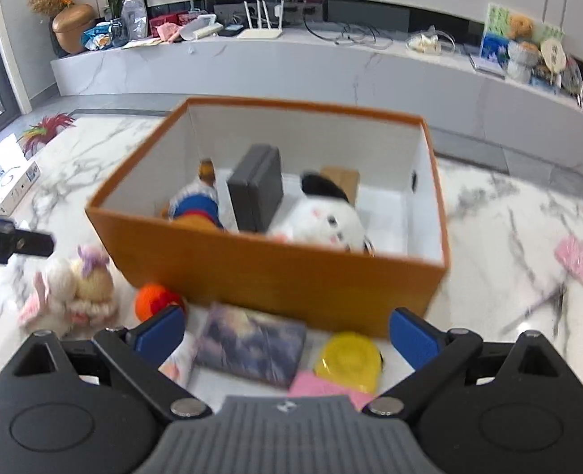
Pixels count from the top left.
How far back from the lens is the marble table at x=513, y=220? 15.2 inches.
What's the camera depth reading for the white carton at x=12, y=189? 16.5 inches.
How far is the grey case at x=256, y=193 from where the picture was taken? 12.9 inches.
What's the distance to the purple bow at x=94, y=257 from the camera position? 10.9 inches.
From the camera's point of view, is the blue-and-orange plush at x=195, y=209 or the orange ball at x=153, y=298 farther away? The blue-and-orange plush.
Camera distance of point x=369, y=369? 9.8 inches.
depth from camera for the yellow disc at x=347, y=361 10.0 inches.
